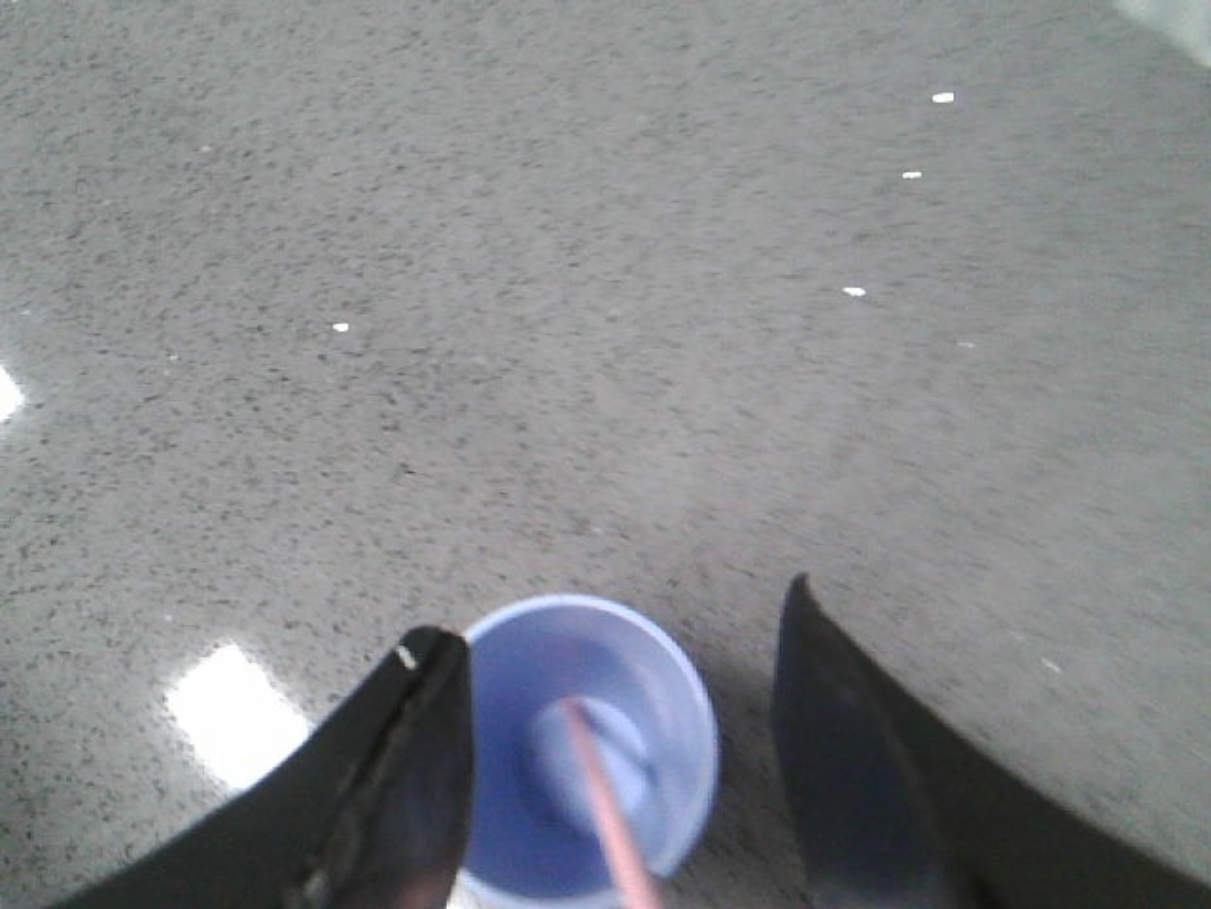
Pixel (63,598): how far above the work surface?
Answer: It's 0.0 in up.
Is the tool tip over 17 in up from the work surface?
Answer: nope
